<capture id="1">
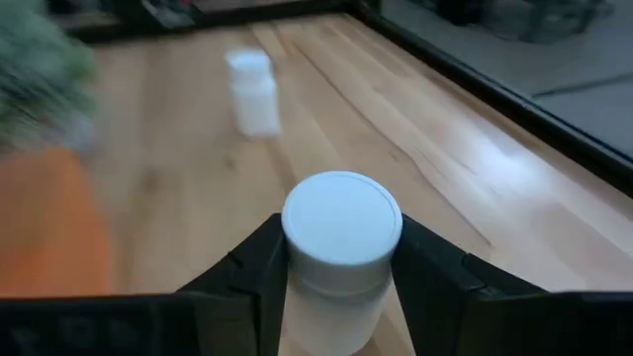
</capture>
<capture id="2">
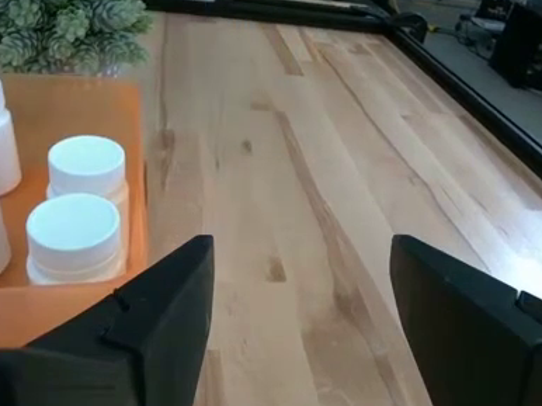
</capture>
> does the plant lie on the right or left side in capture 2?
left
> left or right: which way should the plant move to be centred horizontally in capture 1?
right
